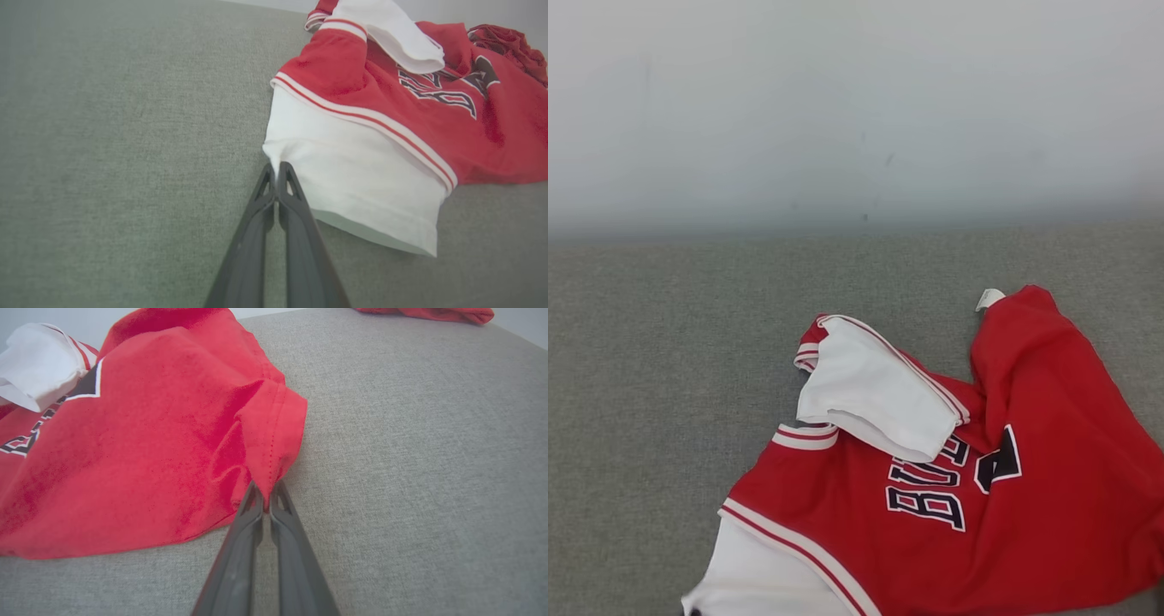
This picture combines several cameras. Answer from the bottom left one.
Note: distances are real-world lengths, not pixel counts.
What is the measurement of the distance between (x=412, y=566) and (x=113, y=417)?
0.206m

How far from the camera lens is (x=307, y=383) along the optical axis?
0.585ft

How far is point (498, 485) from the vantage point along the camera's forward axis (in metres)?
0.113

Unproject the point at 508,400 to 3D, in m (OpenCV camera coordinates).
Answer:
(0.172, -0.058, 0.146)

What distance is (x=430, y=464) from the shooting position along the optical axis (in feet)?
0.405

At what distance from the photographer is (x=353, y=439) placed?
138 mm

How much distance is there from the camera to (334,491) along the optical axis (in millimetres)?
121

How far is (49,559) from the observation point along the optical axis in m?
0.121

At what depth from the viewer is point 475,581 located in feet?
0.302

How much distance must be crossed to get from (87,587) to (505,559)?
0.700 feet

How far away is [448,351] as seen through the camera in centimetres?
19.3

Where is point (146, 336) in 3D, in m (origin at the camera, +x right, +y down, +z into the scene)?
(-0.107, -0.118, 0.171)

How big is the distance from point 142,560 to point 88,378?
145 millimetres

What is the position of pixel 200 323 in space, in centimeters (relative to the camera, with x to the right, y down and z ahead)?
(-8.0, -16.6, 22.0)

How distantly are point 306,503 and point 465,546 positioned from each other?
0.080 meters

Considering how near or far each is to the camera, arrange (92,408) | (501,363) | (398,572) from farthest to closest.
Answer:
(501,363) > (92,408) > (398,572)

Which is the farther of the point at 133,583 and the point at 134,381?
the point at 134,381

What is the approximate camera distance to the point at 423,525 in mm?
107

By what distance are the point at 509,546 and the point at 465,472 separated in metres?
0.044

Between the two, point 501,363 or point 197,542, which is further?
point 501,363

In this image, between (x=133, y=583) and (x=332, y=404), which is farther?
(x=332, y=404)

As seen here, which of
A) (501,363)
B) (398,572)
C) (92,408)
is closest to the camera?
(398,572)

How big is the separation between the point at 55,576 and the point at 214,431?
0.409ft
